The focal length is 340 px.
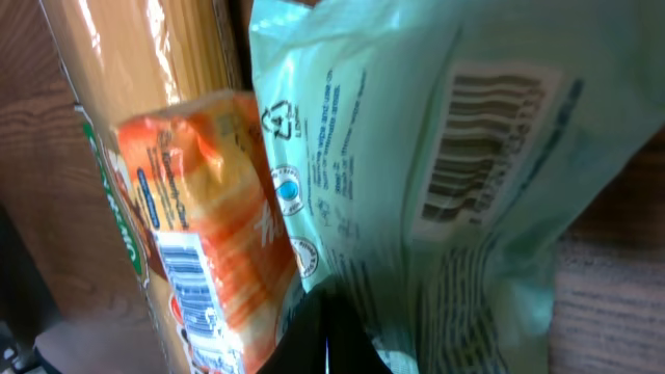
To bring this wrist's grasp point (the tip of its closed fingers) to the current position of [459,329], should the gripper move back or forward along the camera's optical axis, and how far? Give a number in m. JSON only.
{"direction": "back", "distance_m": 0.018}

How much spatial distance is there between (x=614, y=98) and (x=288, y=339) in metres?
0.075

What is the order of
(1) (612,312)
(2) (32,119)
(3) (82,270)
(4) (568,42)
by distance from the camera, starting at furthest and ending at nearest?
(3) (82,270) → (2) (32,119) → (1) (612,312) → (4) (568,42)

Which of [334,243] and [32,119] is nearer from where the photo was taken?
[334,243]

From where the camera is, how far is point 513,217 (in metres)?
0.071

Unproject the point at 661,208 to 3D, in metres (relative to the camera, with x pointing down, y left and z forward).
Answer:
(0.005, -0.070, 0.071)

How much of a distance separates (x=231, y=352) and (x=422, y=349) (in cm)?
4.6

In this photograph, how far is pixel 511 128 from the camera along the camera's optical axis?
6.2 cm

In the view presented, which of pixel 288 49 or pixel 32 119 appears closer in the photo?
pixel 288 49

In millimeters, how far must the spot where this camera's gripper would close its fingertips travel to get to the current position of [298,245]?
27

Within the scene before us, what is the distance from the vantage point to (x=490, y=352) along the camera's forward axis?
8.0 cm

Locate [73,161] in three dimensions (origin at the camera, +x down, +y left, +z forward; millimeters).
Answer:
(-16, 172, 225)

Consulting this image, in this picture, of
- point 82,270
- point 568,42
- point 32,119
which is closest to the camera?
point 568,42

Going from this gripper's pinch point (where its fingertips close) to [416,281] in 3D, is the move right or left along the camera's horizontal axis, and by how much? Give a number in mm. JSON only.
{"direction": "right", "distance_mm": 19}

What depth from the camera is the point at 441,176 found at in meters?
0.065

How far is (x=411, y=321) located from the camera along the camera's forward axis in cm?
7.5

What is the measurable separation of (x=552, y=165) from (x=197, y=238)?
7.5cm

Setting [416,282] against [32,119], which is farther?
[32,119]

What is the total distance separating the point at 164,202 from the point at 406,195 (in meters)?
0.051

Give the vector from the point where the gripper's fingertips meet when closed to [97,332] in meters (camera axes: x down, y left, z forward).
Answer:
(0.119, 0.242, 0.252)

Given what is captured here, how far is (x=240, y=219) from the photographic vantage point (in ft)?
0.250

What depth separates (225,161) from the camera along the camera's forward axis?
73mm

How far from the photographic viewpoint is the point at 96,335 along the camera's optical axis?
1.158 ft

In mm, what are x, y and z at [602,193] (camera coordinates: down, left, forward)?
(2, -61, 75)

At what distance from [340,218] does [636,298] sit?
0.073m

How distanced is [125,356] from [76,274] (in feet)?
0.302

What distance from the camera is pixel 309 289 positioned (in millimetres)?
86
